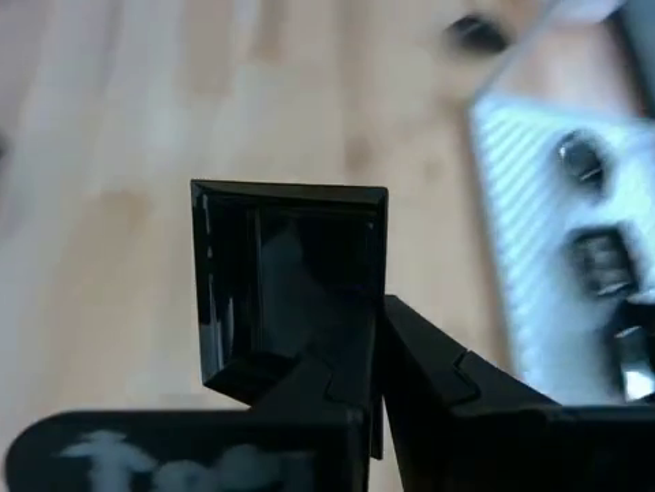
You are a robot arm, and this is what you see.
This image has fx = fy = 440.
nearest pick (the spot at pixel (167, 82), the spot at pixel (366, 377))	The spot at pixel (366, 377)
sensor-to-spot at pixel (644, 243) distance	41 centimetres
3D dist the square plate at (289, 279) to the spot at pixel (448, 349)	6 centimetres
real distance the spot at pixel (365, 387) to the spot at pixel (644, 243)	45 centimetres
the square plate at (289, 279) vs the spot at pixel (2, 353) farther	The spot at pixel (2, 353)
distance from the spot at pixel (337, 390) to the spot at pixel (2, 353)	26 centimetres
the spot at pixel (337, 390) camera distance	6 centimetres
